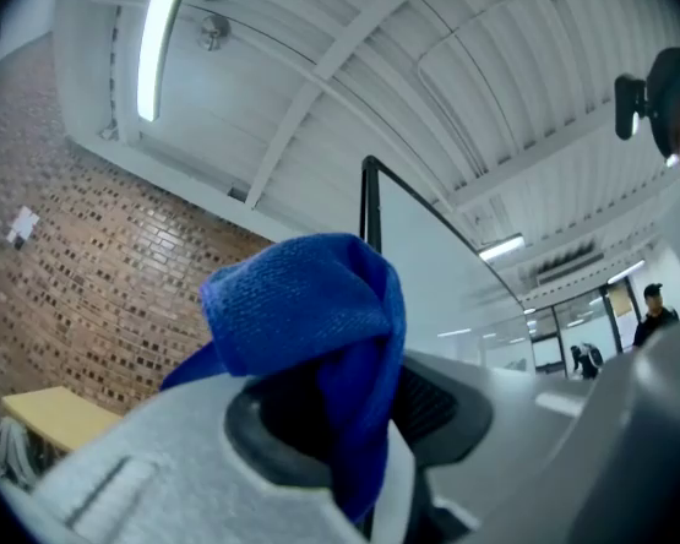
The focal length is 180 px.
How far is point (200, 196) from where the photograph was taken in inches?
53.12

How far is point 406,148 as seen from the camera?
3.881ft

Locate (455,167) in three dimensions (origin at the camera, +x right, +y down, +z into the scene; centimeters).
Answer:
(93.9, -85.0, 123.0)

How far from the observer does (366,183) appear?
0.20 meters

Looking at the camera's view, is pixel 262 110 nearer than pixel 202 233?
Yes

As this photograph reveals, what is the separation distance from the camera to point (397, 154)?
123.8 cm

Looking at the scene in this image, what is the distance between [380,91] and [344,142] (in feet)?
1.47

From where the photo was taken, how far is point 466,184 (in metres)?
1.34

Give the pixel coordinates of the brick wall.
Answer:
[83,281]

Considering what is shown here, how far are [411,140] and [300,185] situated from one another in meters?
1.02

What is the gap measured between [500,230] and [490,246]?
0.58 meters

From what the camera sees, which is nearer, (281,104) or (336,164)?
(281,104)

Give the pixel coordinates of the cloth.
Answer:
(309, 317)

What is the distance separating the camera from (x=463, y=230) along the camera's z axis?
5.931 ft

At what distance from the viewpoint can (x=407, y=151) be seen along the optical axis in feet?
3.93

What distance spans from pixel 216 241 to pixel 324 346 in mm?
1666

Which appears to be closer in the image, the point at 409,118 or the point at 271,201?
the point at 409,118

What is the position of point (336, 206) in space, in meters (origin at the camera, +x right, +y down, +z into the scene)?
(-0.039, -0.663, 1.802)

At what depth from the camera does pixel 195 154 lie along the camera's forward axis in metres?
1.29
